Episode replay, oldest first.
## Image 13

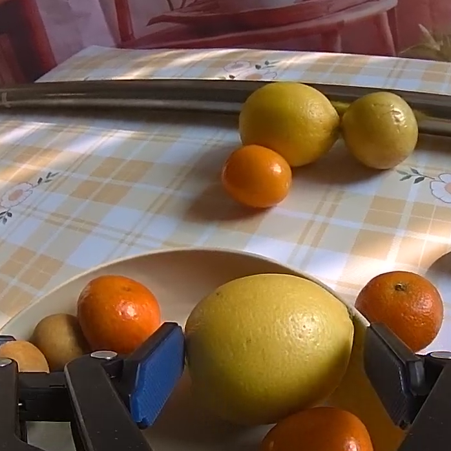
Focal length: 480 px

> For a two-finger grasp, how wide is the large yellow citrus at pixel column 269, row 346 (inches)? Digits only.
1.8
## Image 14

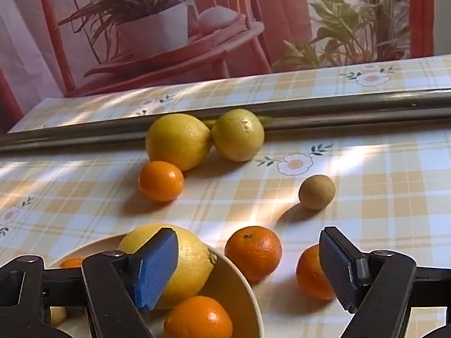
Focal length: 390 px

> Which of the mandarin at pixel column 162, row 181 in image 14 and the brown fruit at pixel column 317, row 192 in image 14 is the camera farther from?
mandarin
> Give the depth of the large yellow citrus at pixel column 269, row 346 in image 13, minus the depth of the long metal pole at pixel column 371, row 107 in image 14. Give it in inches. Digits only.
-8.8
